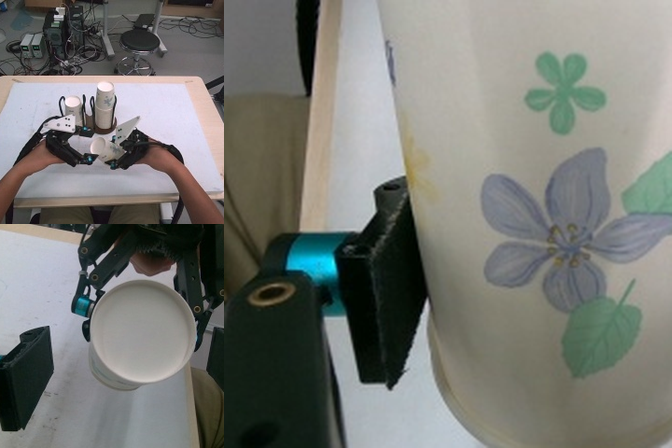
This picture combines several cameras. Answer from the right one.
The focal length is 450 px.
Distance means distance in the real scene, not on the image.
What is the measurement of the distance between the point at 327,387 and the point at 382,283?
0.027 metres

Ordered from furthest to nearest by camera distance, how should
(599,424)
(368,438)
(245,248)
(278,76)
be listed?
(278,76) > (245,248) > (368,438) > (599,424)

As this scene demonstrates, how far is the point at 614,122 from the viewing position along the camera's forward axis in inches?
2.34

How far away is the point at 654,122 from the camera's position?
6.0cm

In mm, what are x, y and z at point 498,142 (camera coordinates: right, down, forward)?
(8, -12, 65)

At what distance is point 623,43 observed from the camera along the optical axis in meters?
0.056

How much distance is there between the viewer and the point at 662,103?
59mm

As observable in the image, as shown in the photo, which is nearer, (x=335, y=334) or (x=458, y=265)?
(x=458, y=265)

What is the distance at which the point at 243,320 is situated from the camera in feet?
0.225

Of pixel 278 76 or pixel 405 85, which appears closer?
pixel 405 85

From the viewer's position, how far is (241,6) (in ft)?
3.958

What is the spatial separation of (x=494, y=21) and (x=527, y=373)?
0.059 m

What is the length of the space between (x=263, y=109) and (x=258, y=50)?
892mm

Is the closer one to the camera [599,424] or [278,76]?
[599,424]

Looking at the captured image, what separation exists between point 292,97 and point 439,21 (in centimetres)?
34.4

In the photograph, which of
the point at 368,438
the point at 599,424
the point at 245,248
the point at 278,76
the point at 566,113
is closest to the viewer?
the point at 566,113

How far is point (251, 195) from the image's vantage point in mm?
336

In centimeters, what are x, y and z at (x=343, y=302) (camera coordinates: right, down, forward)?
(-1.8, 1.4, 8.3)

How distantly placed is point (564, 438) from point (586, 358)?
0.020 metres

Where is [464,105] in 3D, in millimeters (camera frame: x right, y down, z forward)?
(3, -17, 65)

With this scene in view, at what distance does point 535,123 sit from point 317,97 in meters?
0.204

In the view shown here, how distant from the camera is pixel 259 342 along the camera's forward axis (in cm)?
6.4

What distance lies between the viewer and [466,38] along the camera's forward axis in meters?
0.061
